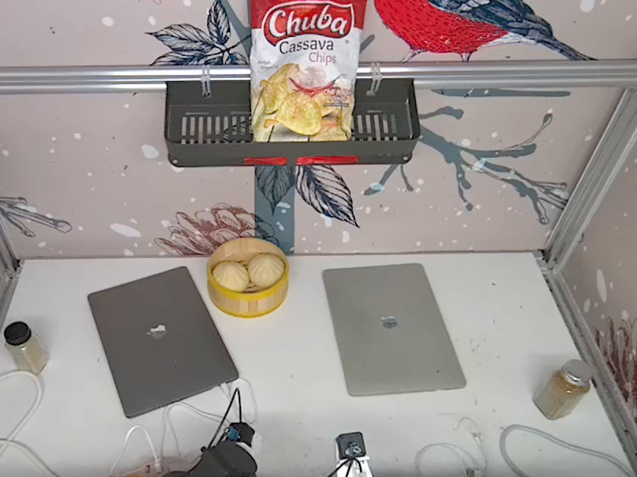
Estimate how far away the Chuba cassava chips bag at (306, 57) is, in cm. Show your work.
Endpoints: (253, 57), (360, 57)
True span ≈ 16.4 cm
Apparent span = 360 - 253 = 107 px
Focal length ≈ 570 px
Depth = focal length * true span / apparent span = 570 * 16.4 / 107 = 87.4 cm
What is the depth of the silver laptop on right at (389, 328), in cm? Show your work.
Endpoints: (336, 339), (442, 318)
True span ≈ 21.6 cm
Apparent span = sqrt((442 - 336)^2 + (339 - 318)^2) = 108 px
Depth = focal length * true span / apparent span = 570 * 21.6 / 108 = 114.0 cm
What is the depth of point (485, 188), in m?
1.174
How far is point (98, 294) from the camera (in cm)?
115.4
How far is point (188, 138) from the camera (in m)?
0.946
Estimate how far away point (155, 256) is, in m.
1.275
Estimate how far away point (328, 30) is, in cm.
85.2
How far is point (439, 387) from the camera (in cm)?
102.3
